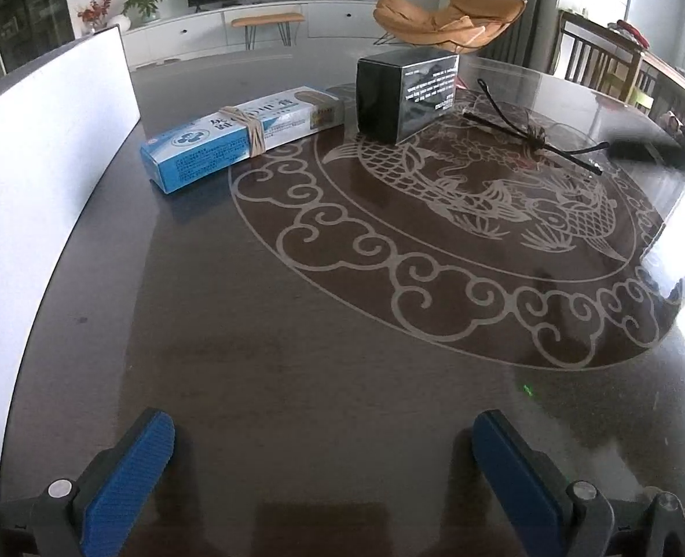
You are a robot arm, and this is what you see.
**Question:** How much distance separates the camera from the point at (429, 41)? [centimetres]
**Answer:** Approx. 167.9 centimetres.

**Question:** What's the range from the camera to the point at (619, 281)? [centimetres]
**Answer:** Approx. 17.8 centimetres.

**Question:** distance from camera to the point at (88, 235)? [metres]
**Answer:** Approx. 0.182 metres.

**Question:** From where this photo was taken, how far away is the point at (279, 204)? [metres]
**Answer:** Approx. 0.199 metres.

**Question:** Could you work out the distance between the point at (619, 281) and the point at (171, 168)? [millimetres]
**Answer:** Approx. 284 millimetres.

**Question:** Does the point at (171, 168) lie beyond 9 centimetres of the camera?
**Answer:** Yes.

